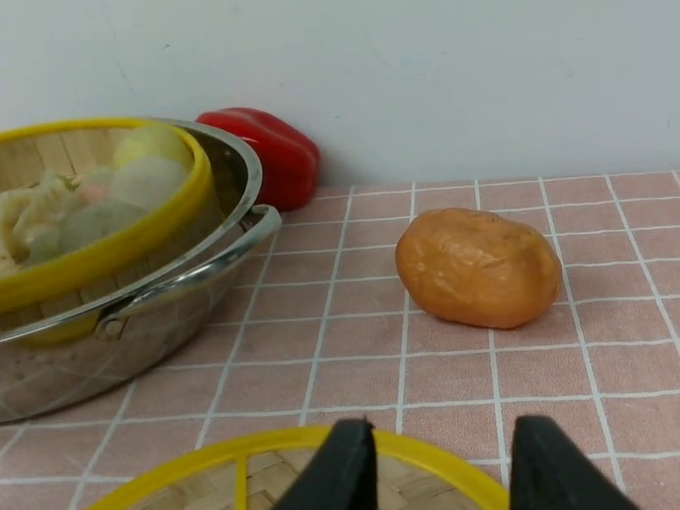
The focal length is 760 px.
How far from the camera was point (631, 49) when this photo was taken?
0.51 m

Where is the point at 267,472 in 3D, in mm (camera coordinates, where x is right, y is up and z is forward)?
(-31, -94, 332)

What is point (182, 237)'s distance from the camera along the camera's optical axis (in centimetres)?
41.1

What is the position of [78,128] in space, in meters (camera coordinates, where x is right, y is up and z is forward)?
(-0.174, 0.085, 0.536)

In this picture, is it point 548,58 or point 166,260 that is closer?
point 166,260

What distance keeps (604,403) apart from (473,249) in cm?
10.1

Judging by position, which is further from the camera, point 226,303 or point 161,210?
point 226,303

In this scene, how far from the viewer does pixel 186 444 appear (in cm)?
37.3

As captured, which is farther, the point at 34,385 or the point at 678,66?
the point at 678,66

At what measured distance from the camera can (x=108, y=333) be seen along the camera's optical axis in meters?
0.37

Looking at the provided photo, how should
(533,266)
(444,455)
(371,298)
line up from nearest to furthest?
1. (444,455)
2. (533,266)
3. (371,298)

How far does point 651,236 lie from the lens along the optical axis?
1.523 ft

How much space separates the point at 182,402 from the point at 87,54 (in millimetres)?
301

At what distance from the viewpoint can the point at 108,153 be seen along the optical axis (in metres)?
0.53

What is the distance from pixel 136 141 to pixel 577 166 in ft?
1.02

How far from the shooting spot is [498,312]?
39.1 centimetres

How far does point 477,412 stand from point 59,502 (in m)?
0.19

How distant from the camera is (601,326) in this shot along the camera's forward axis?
1.305 ft

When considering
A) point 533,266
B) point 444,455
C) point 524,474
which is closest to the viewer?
point 524,474

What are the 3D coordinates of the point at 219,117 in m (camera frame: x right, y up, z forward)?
(-0.085, 0.098, 0.560)

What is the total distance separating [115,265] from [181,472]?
10.4cm

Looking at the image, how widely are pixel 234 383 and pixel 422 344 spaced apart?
0.10m

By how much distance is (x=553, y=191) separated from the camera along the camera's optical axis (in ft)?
1.76
